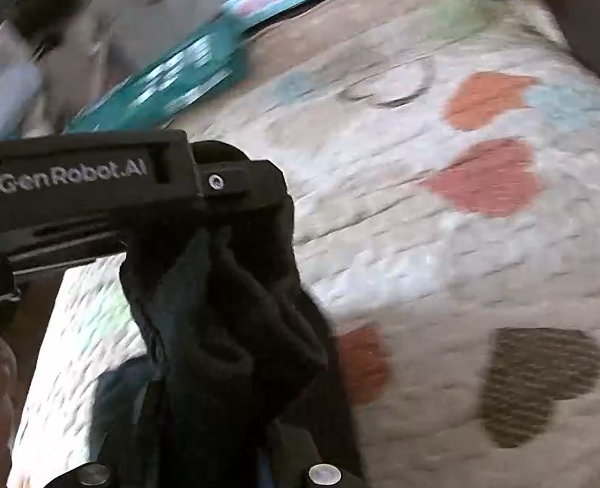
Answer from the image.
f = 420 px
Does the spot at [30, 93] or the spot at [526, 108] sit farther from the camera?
the spot at [30, 93]

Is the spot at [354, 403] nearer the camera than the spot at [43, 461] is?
Yep

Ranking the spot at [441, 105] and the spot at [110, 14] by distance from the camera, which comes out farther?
The more distant is the spot at [110, 14].

